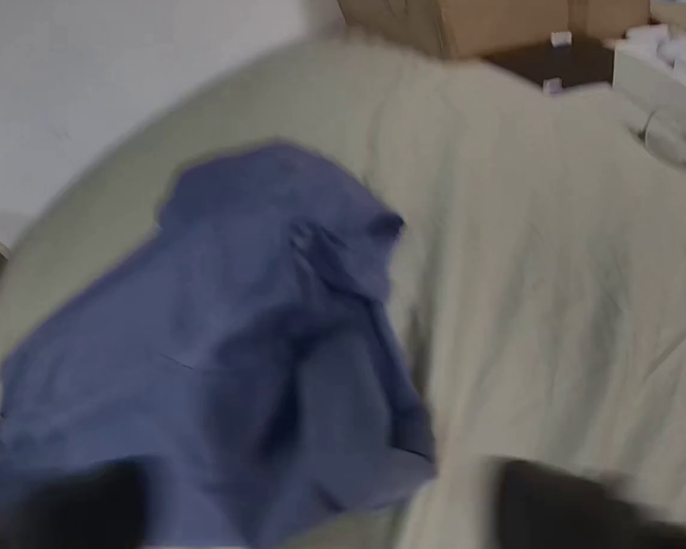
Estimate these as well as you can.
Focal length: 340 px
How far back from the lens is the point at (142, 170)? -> Approx. 54.0 centimeters.
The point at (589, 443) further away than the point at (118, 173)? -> No.
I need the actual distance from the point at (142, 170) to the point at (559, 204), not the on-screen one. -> Approx. 63.6 centimeters.
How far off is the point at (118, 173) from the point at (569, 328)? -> Approx. 78.2 centimeters.
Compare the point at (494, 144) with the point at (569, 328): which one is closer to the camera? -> The point at (569, 328).
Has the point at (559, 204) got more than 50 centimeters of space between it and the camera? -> No.
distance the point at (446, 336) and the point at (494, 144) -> Approx. 20.1 centimeters.
